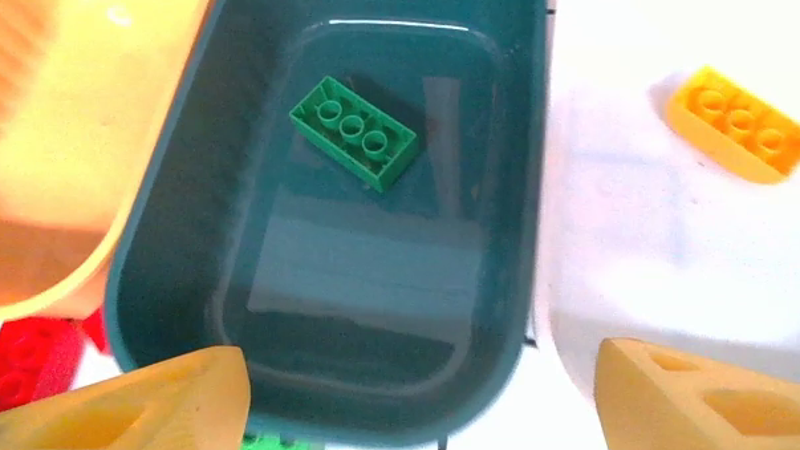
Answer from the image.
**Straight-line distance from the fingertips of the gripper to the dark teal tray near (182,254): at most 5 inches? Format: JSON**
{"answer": false}

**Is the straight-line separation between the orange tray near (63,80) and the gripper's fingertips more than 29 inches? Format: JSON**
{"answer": false}

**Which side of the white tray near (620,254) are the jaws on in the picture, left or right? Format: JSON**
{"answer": "left"}

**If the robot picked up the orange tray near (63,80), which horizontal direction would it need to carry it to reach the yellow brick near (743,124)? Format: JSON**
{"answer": "right"}

